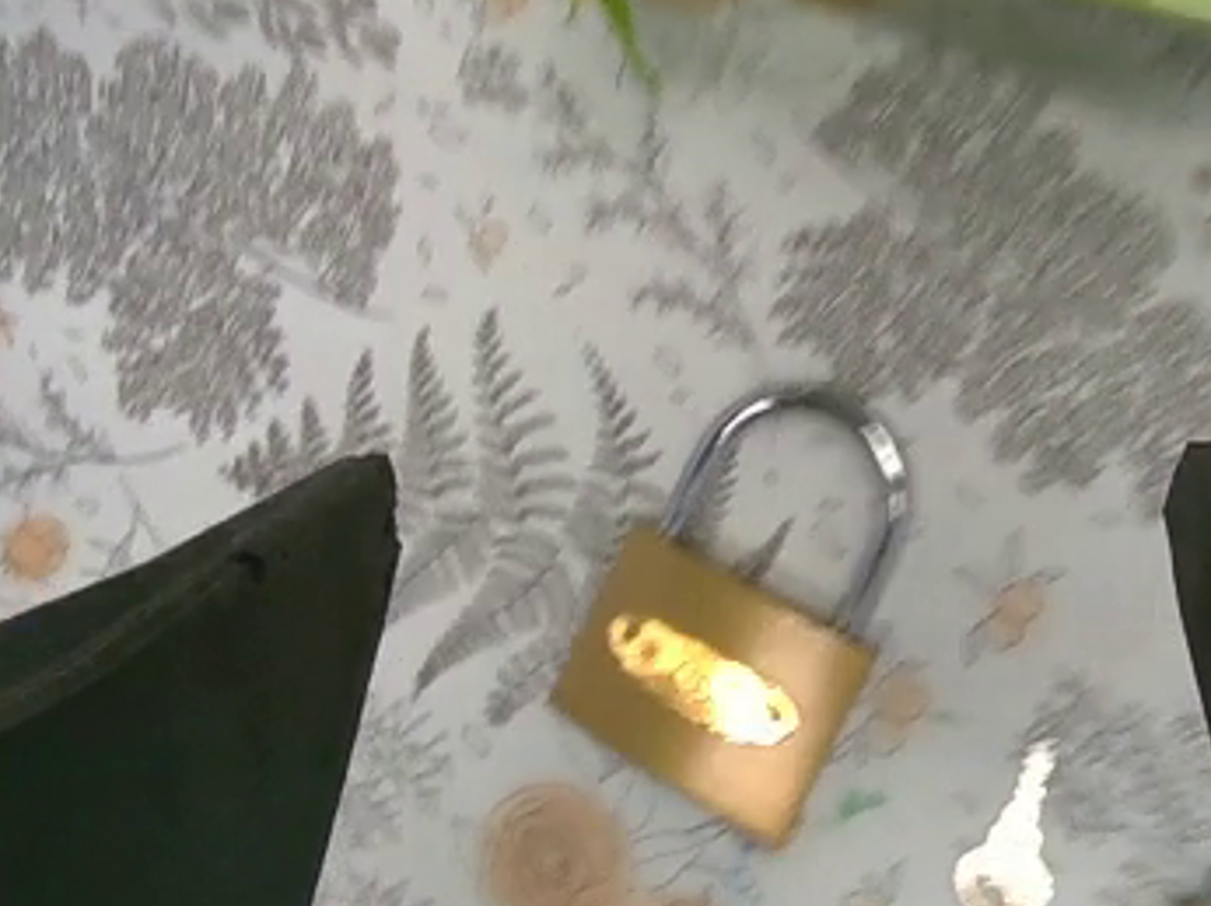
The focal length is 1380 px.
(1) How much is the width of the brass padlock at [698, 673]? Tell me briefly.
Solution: Roughly 2.5 inches.
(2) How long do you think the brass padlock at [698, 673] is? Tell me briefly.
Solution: 3.9 inches.
